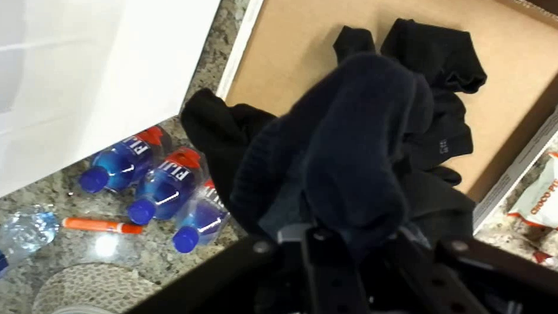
[request] Is the point at (375, 8) set back farther from the camera than the point at (244, 268)? Yes or no?
[reply] Yes
[request] Check if the point at (438, 153) is closer to camera than the point at (255, 199). Yes or no?
[reply] No
[request] Quick sanity check: the point at (357, 29) more than 50 inches out from the camera? Yes or no?
[reply] No
